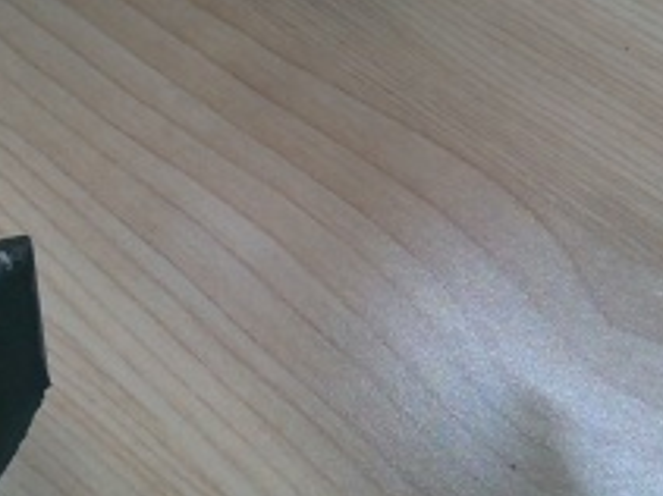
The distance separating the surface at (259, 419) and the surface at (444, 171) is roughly 6.7 cm.
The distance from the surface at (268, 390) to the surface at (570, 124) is 9.1 cm.
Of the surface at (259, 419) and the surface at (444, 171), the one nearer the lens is the surface at (259, 419).
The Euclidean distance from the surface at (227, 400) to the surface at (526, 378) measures 5.9 cm.
